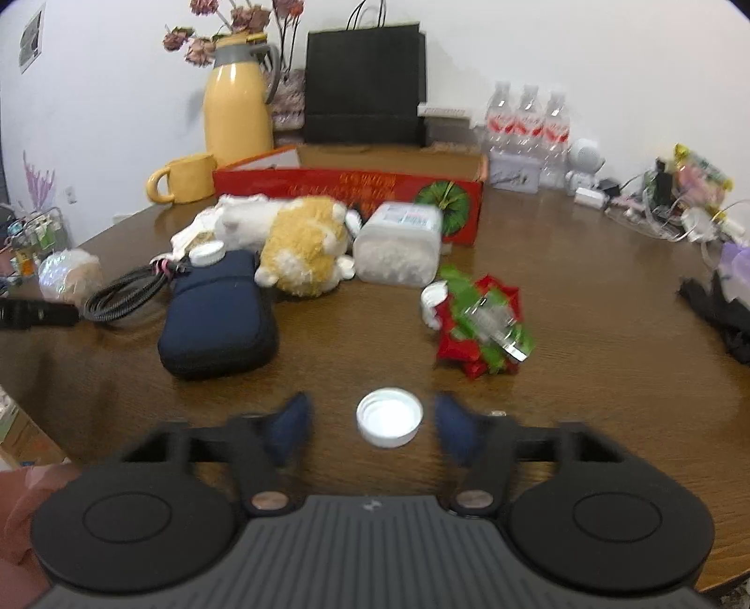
[INFO] the white cap at 389,418 z-depth (centimeters): 15.9
[INFO] true width of the white cap at 389,418 (centimeters): 3.1
[INFO] the red box at 347,188 distance from lens (centimeters): 35.4
